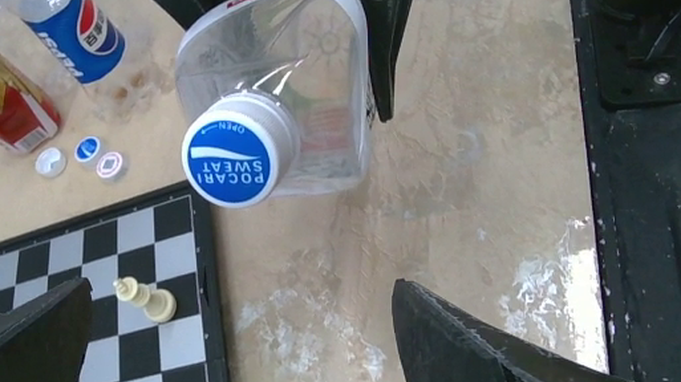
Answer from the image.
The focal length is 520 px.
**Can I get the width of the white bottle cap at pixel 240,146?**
approx. 3.5 centimetres

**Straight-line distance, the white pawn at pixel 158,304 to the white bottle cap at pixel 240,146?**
approx. 26.7 centimetres

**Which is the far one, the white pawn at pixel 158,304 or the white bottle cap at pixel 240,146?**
the white pawn

